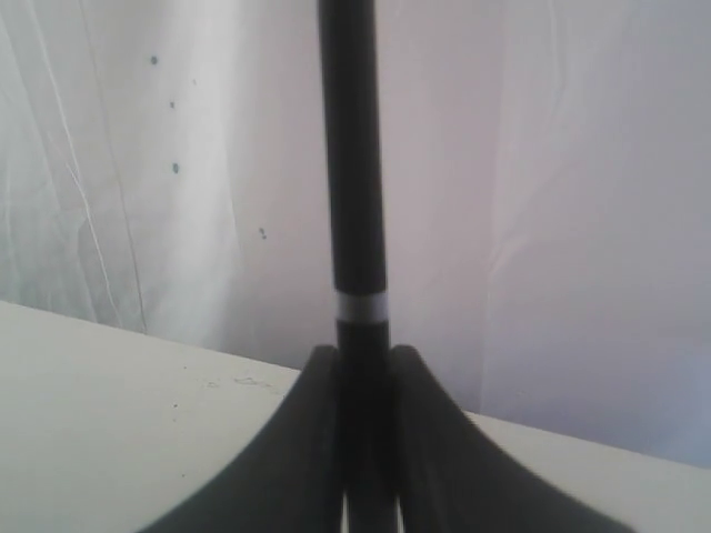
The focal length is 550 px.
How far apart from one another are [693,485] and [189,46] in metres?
0.54

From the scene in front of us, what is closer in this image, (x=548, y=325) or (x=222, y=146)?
(x=548, y=325)

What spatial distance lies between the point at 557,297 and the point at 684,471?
15.3 cm

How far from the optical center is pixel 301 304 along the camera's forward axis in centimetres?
56.2

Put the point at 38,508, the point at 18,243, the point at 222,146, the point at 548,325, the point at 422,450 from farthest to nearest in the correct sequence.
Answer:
the point at 18,243 → the point at 222,146 → the point at 548,325 → the point at 38,508 → the point at 422,450

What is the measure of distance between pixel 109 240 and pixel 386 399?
630mm

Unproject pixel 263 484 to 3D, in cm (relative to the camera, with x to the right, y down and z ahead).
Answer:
(-1.1, 3.0, 6.9)

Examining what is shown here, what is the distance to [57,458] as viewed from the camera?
16.27 inches

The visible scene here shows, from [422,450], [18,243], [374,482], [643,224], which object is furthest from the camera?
[18,243]

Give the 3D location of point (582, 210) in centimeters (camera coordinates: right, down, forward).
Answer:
(17.9, -2.6, 43.3)

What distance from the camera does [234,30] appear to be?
0.48 meters

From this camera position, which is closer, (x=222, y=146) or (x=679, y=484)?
(x=679, y=484)

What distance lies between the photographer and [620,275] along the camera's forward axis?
17.44 inches

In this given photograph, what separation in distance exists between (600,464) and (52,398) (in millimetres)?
443

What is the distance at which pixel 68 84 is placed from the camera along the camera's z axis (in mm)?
582

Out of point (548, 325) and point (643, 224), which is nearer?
point (643, 224)

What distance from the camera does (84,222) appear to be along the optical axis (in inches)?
25.96

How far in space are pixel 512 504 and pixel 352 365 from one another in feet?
0.13

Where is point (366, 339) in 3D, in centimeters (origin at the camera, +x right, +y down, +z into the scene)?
(0.2, 1.7, 9.6)

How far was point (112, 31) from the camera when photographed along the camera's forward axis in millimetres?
534

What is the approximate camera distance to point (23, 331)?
22.03 inches

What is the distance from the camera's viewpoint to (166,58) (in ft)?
1.72

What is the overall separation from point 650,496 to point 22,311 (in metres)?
0.61
